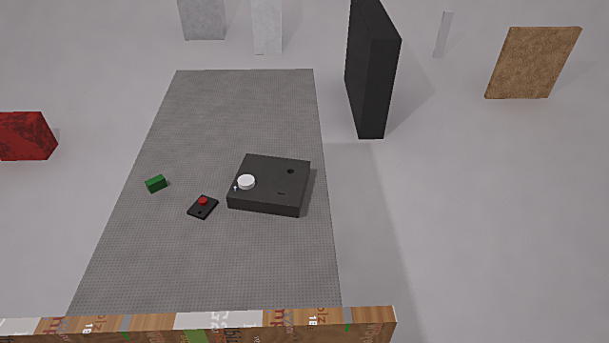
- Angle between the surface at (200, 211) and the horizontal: 4 degrees
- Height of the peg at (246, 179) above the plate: 15 mm
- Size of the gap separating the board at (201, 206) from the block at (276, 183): 32 mm
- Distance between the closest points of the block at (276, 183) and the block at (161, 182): 203 mm
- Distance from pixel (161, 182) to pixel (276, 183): 337 mm
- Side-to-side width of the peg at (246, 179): 47 mm
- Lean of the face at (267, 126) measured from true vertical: 90 degrees
